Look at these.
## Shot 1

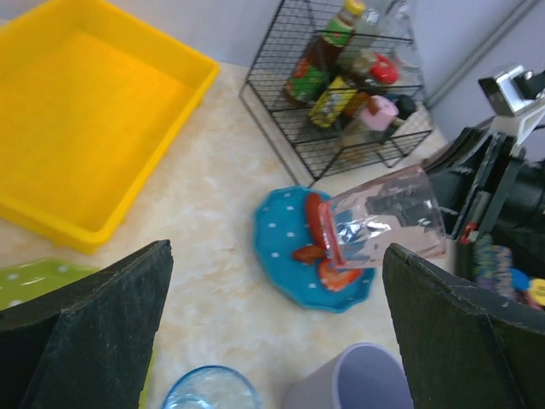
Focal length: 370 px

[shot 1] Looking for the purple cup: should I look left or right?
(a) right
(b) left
(a) right
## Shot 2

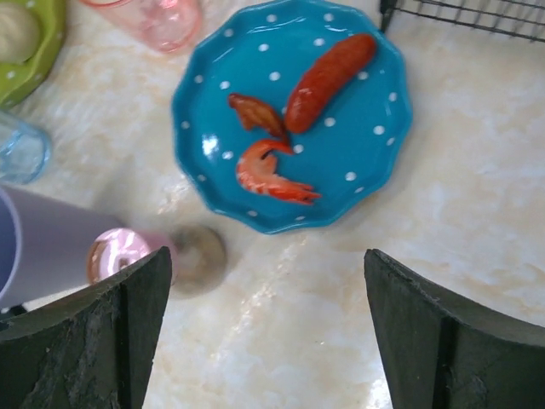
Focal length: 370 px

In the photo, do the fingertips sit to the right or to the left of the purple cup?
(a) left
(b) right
(b) right
